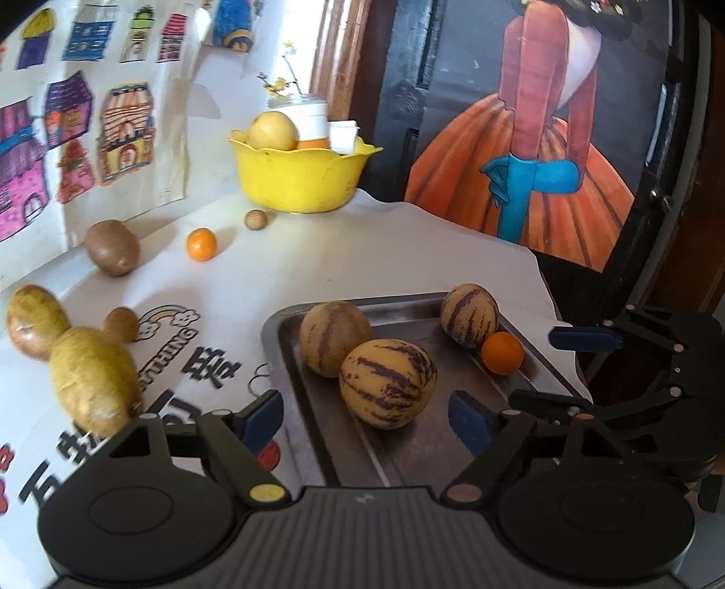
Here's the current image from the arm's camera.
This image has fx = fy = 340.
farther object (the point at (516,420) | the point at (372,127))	the point at (372,127)
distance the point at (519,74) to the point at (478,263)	53 centimeters
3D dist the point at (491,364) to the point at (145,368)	25 centimeters
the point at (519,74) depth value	55 centimeters
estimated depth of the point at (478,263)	41 centimeters
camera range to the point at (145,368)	19 centimeters
